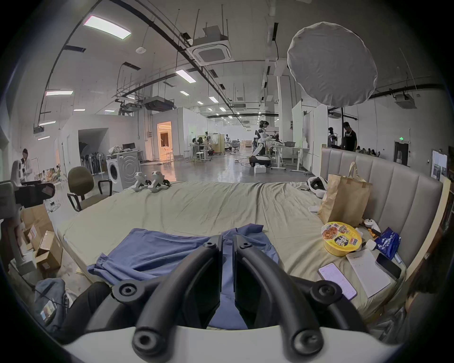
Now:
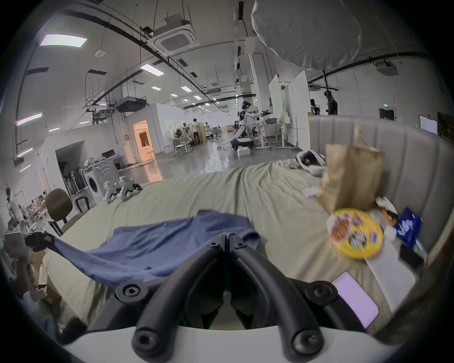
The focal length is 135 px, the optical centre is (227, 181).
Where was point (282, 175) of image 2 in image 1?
[293, 194]
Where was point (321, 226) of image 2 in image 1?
[317, 231]
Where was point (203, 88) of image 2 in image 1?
[229, 101]
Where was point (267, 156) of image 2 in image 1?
[281, 176]
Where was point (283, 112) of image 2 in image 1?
[302, 137]
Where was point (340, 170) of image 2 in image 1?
[335, 193]
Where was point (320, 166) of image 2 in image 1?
[324, 190]
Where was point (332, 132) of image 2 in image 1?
[338, 163]
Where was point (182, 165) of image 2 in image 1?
[198, 171]
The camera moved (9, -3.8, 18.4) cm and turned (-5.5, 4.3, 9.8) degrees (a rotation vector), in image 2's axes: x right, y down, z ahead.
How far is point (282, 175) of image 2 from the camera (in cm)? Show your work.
In image 1: (293, 194)
Lens distortion: too large to triangulate
Depth by eye ~ 73.9 cm
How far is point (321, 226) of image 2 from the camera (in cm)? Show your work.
In image 1: (317, 231)
Lens distortion: too large to triangulate
Depth by eye ~ 34.7 cm
